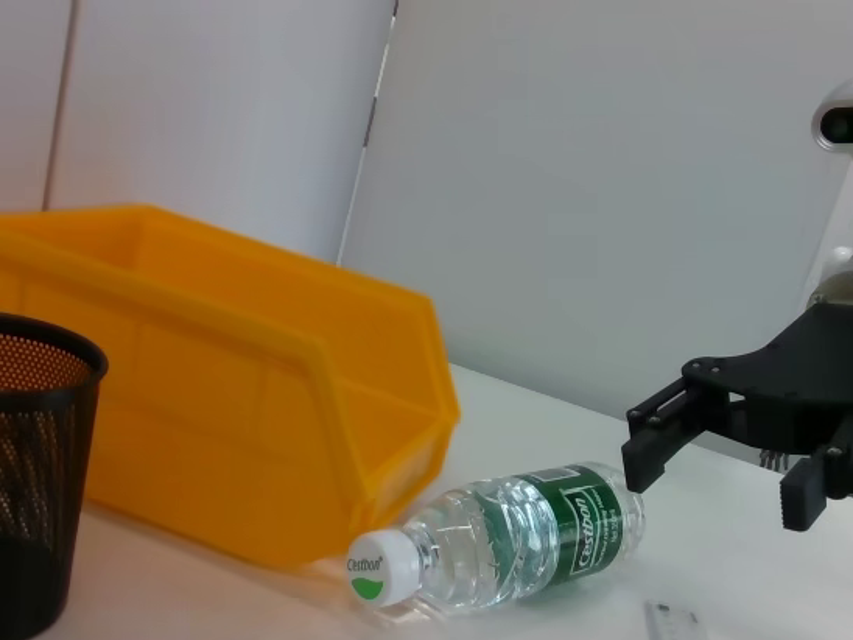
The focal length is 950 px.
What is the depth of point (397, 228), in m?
0.89
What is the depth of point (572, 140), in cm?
82.6
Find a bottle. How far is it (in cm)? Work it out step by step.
Position in the image: (501, 539)
Endpoints: (477, 482), (514, 599)
Apparent span = √((514 - 477)² + (599 - 482)²) = 123 px
Physical span ≈ 5.9 cm
Distance from the camera = focal length × physical span / apparent span = 950 × 5.9 / 123 = 45.6 cm
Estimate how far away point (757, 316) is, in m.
0.82
